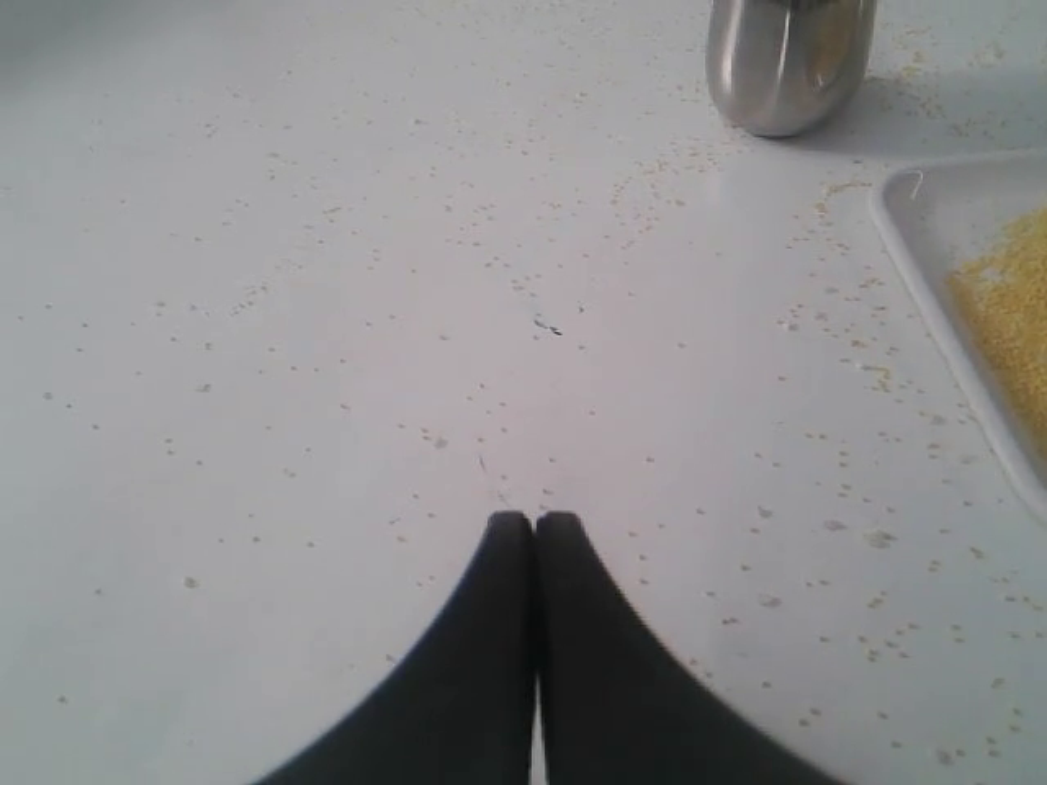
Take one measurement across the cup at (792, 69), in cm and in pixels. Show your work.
Real span ≈ 7.3 cm
Endpoints: (705, 69), (866, 69)
Span in the image = 866 - 705 = 161 px
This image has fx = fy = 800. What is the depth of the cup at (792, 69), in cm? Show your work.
Distance = focal length × real span / span in the image = 800 × 7.3 / 161 = 36.3 cm
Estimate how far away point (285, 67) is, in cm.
50.3
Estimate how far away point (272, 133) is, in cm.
45.1
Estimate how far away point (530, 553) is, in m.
0.101
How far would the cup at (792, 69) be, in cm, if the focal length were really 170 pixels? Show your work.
Distance = focal length × real span / span in the image = 170 × 7.3 / 161 = 7.7 cm
